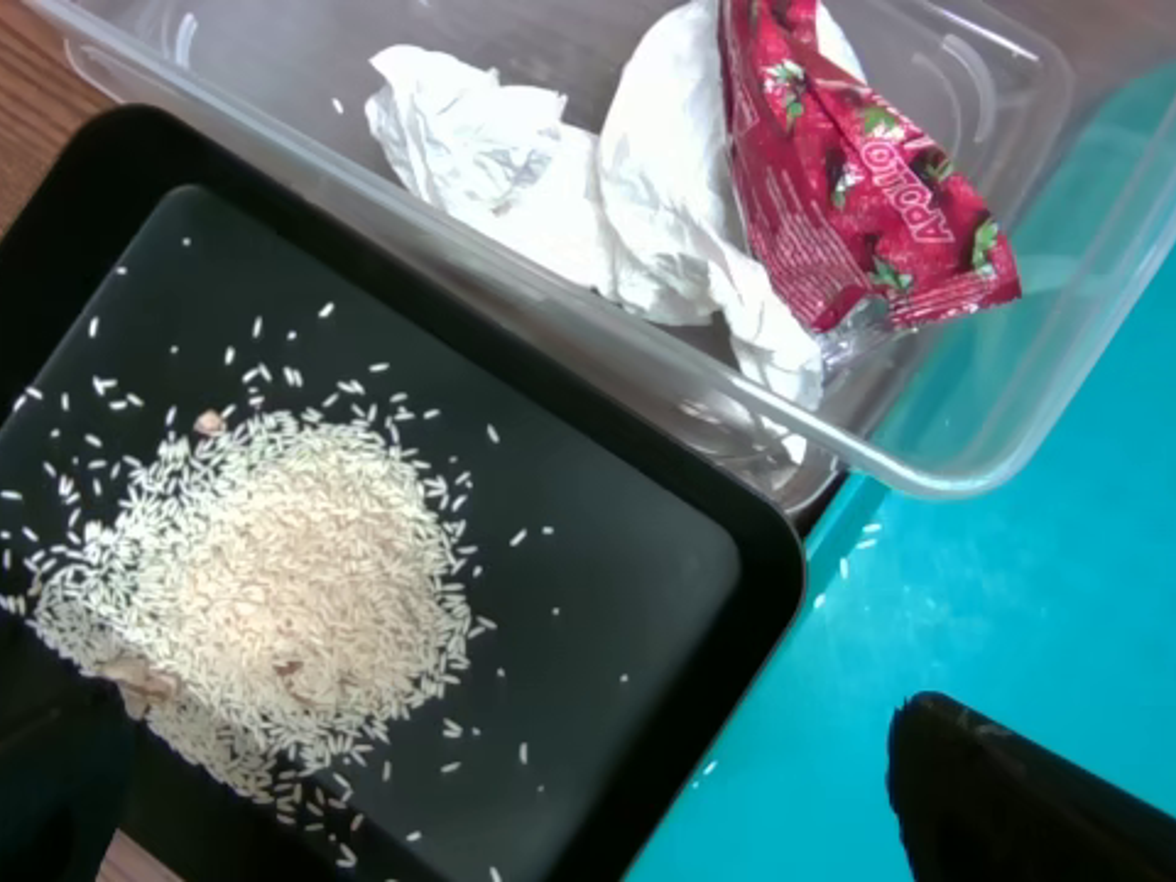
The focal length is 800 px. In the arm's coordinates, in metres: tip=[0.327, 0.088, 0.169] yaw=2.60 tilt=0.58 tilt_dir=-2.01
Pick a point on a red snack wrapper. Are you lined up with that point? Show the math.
Red snack wrapper: pixel (868, 221)
Spot straight below the gripper: (546, 608)
Gap right in the image ≈ 0.088 m
Gap up in the image ≈ 0.106 m
Image right, in the arm's axes = (cos(yaw), sin(yaw)) = (cos(2.60), sin(2.60)) = (-0.857, 0.516)
Image up, in the arm's axes = (-sin(yaw), cos(yaw)) = (-0.516, -0.857)
Move = gap right * image right + gap up * image up = 0.088 * (-0.857, 0.516) + 0.106 * (-0.516, -0.857) = (-0.130, -0.045) m
New position = tip + move = (0.327, 0.088) + (-0.130, -0.045) = (0.197, 0.043) m
Distance to move = sqrt((-0.130)^2 + (-0.045)^2) = 0.138 m
Lined up (within 0.02 m)? 0.138 >= 0.02, so no
